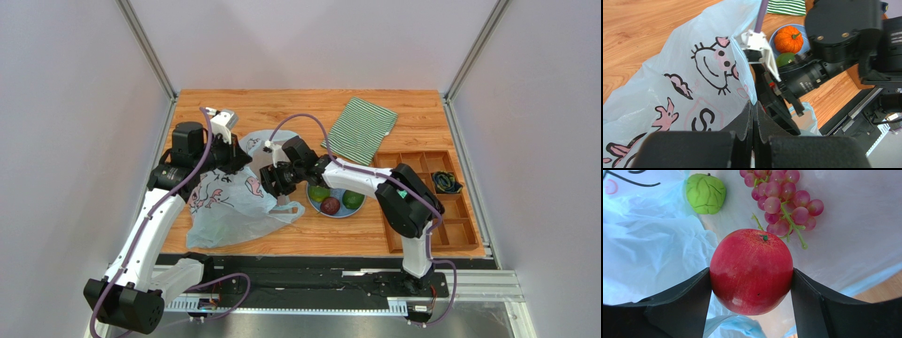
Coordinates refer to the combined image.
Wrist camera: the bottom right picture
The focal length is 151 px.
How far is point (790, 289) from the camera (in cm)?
13.1
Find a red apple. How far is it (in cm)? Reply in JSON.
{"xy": [751, 271], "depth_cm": 10.8}
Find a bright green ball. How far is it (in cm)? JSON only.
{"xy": [706, 192], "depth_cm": 24.5}
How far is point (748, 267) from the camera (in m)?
0.109
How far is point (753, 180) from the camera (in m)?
0.203
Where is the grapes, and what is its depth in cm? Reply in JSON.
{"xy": [782, 201], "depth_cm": 17.8}
